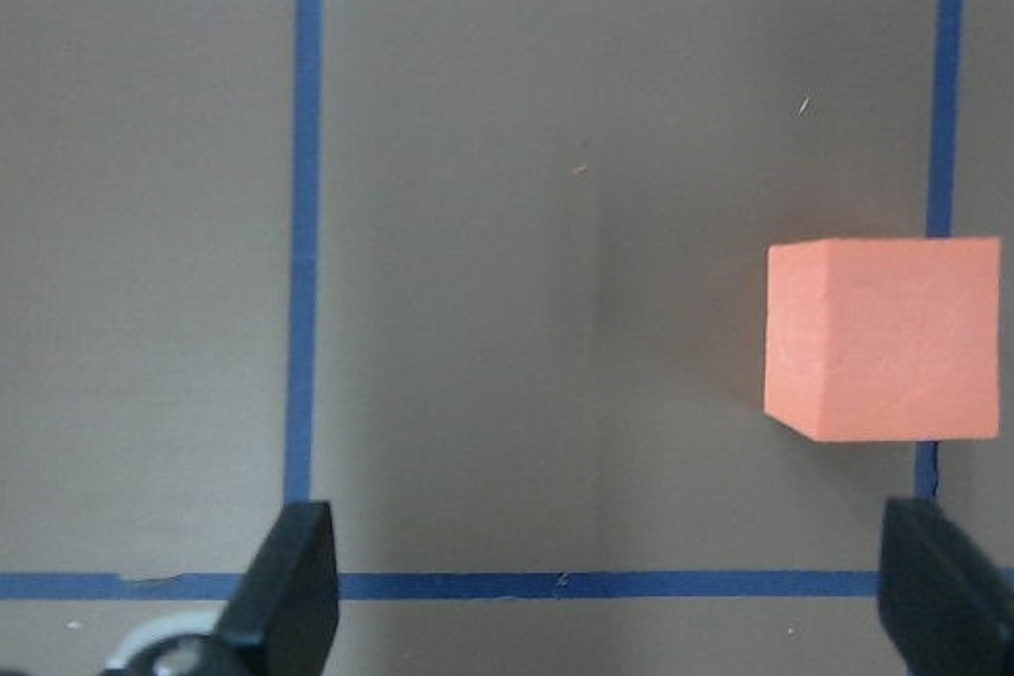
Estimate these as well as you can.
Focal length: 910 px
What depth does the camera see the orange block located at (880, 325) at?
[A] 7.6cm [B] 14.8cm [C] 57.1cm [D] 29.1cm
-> D
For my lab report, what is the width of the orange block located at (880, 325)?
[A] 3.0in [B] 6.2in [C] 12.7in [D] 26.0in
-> A
